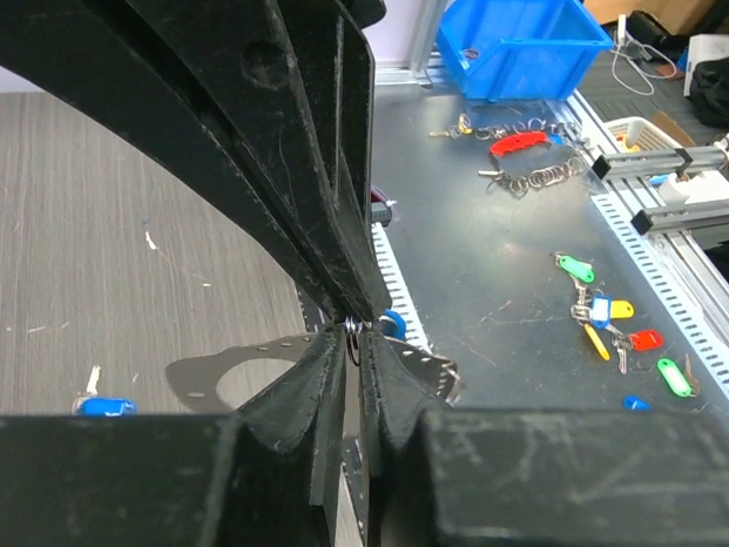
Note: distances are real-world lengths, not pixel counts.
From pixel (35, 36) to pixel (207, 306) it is 0.492 meters.
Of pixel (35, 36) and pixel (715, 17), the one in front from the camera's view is pixel (35, 36).
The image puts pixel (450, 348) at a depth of 0.572 meters.
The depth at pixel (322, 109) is 0.127 meters.
